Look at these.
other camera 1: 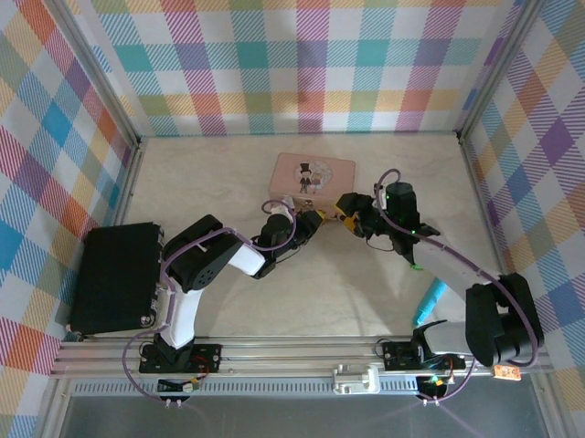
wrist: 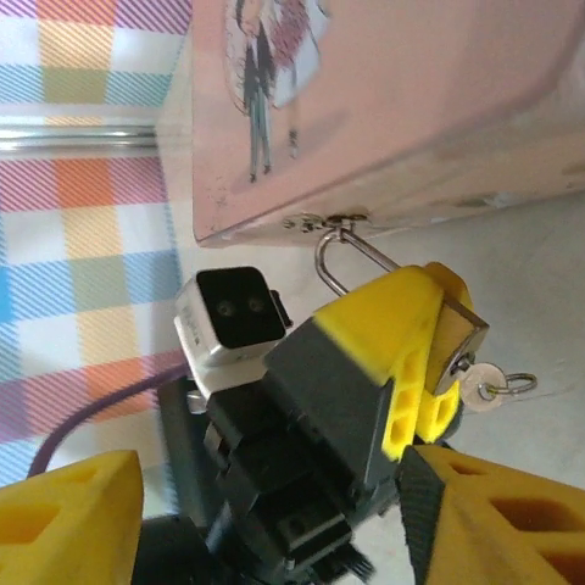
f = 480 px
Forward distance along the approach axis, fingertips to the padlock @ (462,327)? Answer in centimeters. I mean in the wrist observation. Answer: 6.2 cm
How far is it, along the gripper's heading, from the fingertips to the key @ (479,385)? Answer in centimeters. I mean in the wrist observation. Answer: 5.5 cm
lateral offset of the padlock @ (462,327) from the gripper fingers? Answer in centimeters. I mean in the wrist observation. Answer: right: 6.0 cm
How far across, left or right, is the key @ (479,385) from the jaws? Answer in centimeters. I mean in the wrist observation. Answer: right: 6.7 cm
